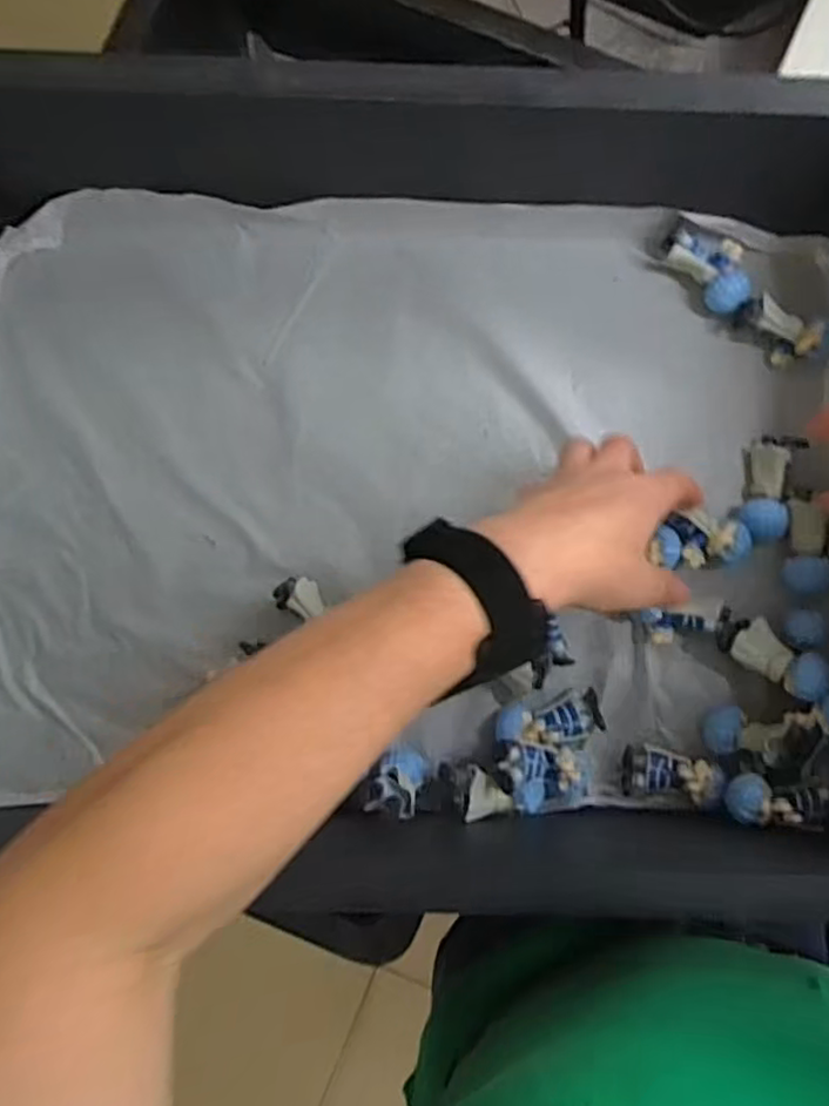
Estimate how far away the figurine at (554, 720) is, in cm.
45.1
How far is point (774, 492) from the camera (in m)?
0.462
